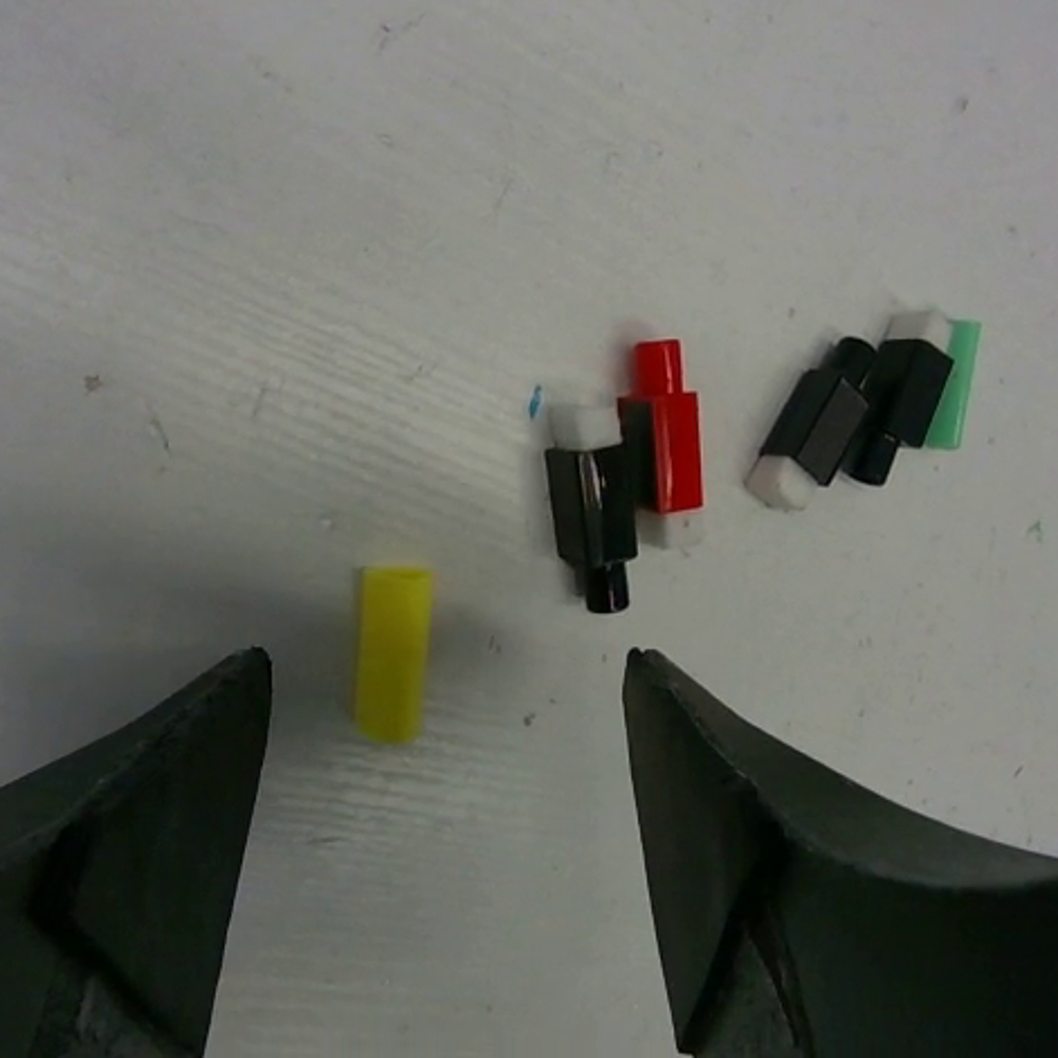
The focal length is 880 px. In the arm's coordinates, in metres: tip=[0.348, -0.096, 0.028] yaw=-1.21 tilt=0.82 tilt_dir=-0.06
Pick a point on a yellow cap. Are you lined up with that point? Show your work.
Yellow cap: pixel (394, 657)
Going straight down, the gripper lands at: (433, 652)
Gap right in the image ≈ -0.007 m
Gap up in the image ≈ 0.001 m
Image right, in the arm's axes = (cos(yaw), sin(yaw)) = (cos(-1.21), sin(-1.21)) = (0.353, -0.936)
Image up, in the arm's axes = (-sin(yaw), cos(yaw)) = (0.936, 0.353)
Move = gap right × image right + gap up × image up = -0.007 × (0.353, -0.936) + 0.001 × (0.936, 0.353) = (-0.002, 0.007) m
Goal = tip + move = (0.348, -0.096) + (-0.002, 0.007) = (0.346, -0.089) m
Distance to move = √((-0.002)² + 0.007²) = 0.007 m
Lined up (within 0.02 m)? 0.007 < 0.02, so yes
